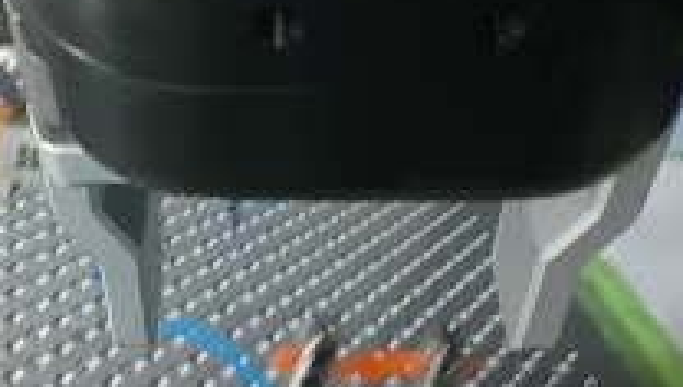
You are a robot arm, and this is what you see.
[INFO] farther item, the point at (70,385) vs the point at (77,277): point at (77,277)
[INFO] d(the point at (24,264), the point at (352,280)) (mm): 172
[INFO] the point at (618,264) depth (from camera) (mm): 645
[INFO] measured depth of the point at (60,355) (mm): 408
